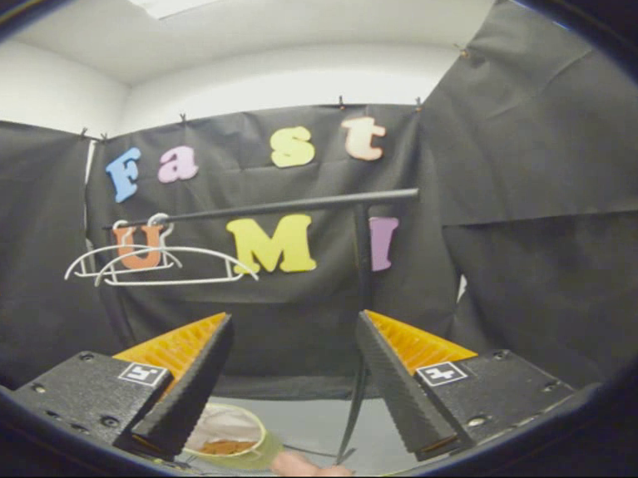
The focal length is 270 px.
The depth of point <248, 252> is 1.11 m.
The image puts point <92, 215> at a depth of 0.90 m.
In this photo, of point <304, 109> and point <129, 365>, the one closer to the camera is point <129, 365>.
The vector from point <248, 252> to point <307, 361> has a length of 0.66 m.
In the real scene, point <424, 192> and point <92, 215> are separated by 1.60 m, point to point.
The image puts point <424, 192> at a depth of 1.19 m.
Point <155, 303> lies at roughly 1.04 m from the camera.
